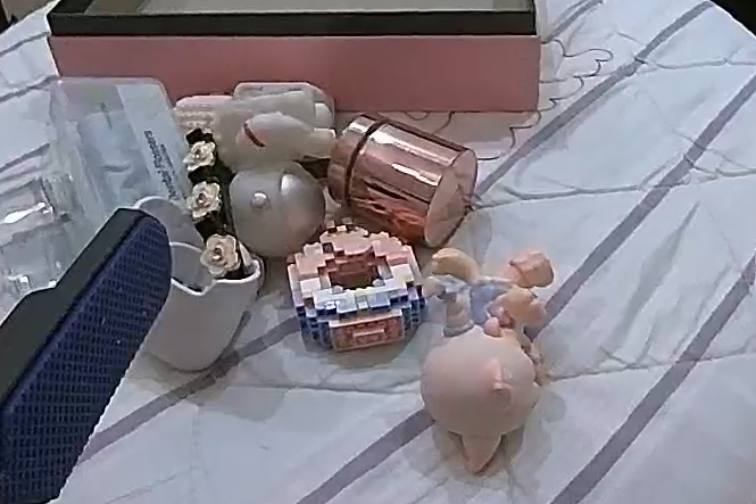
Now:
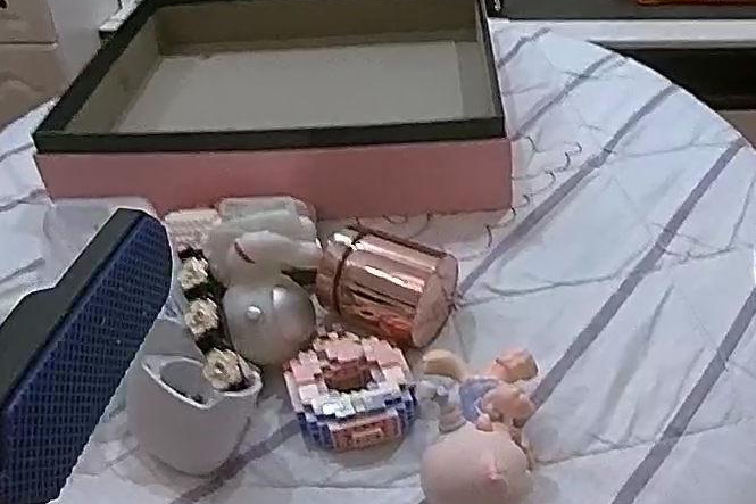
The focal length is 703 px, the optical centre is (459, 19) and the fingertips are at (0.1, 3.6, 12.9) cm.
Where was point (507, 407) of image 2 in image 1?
[519, 312]
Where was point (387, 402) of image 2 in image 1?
[392, 300]
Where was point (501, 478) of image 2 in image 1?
[506, 387]
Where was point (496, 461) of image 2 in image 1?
[502, 369]
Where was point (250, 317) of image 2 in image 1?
[255, 204]
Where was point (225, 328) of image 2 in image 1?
[228, 213]
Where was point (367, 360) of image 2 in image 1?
[375, 255]
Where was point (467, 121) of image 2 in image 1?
[497, 13]
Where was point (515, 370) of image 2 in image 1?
[530, 274]
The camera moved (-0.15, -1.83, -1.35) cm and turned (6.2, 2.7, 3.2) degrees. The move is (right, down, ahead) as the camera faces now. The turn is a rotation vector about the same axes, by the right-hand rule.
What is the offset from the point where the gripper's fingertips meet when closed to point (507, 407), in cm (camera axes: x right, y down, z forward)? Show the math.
Same point in image 1: (519, 312)
Lens distortion: too large to triangulate
Depth ≈ 22.7 cm
Right of the camera ≈ 1.7 cm
Down from the camera ≈ 14.1 cm
From the fingertips = (right, down, depth) - fingertips = (1.7, 14.1, 22.7) - (0.1, 3.6, 12.9) = (1.6, 10.5, 9.8) cm
If I closed now, would that point be between the fingertips? no
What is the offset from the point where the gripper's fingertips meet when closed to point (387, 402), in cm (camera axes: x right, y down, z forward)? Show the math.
Same point in image 1: (392, 300)
Lens distortion: too large to triangulate
Depth ≈ 24.5 cm
Right of the camera ≈ -2.8 cm
Down from the camera ≈ 15.0 cm
From the fingertips = (right, down, depth) - fingertips = (-2.8, 15.0, 24.5) - (0.1, 3.6, 12.9) = (-2.9, 11.4, 11.6) cm
If I closed now, would that point be between the fingertips? no
